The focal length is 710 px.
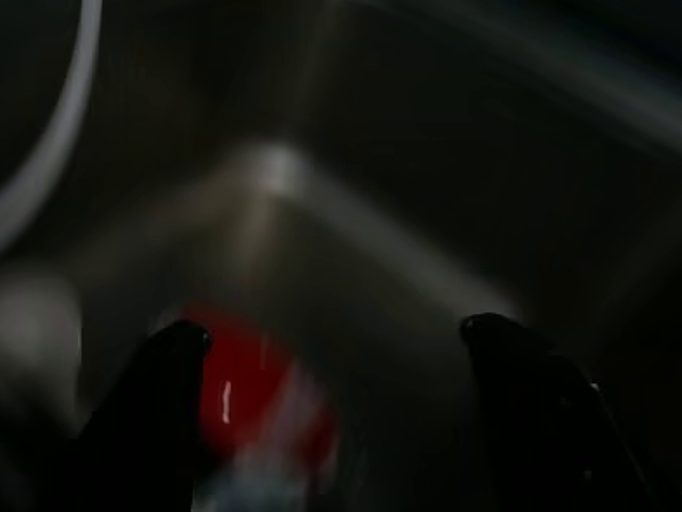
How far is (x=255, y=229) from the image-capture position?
493 millimetres

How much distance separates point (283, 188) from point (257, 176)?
0.069 ft

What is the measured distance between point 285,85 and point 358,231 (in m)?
0.12

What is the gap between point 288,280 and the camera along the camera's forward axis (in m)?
0.47

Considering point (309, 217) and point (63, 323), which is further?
point (309, 217)

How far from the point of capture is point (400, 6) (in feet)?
1.43

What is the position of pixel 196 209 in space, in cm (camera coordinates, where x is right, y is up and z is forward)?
(-9.9, 3.3, 48.5)

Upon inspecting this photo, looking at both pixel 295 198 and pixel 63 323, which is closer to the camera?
pixel 63 323

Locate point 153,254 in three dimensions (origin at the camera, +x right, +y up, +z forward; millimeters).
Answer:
(-119, 1, 447)

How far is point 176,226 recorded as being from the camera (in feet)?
1.54

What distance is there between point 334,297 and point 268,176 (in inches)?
4.23

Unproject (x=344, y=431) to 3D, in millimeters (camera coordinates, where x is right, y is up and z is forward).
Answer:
(3, -99, 405)

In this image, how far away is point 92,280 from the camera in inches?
16.30

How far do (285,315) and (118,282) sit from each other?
10.7 centimetres

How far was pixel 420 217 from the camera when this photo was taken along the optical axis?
50.8cm

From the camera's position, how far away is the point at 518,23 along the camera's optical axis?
0.42m

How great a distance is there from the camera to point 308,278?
47.9 centimetres

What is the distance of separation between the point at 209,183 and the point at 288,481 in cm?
22.6

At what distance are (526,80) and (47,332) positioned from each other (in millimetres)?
299

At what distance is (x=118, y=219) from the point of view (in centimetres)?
44.3

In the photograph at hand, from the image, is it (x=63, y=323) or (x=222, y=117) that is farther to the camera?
(x=222, y=117)
